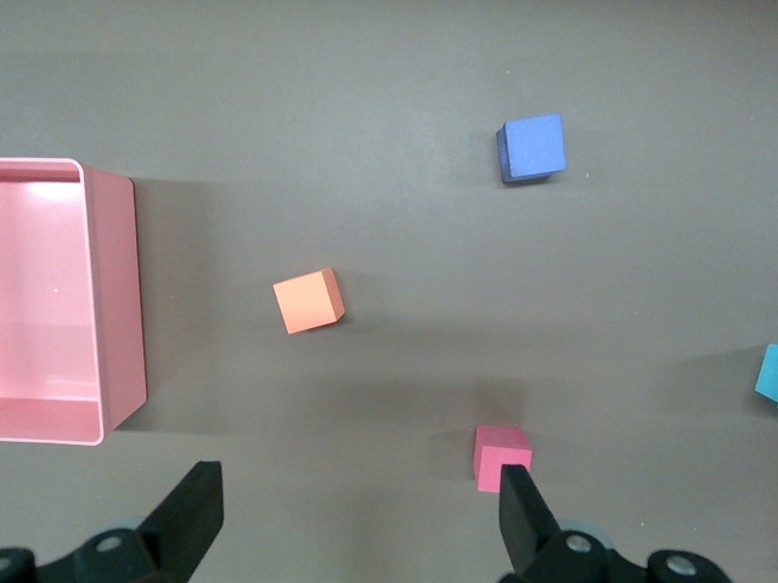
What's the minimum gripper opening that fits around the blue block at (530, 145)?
The blue block at (530, 145) measures 67 mm across.
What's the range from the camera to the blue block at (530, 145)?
The z-distance from the camera to the blue block at (530, 145) is 496 mm.
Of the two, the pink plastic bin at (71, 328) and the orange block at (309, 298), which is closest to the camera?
Of the pink plastic bin at (71, 328) and the orange block at (309, 298), the shallower in depth is the orange block.
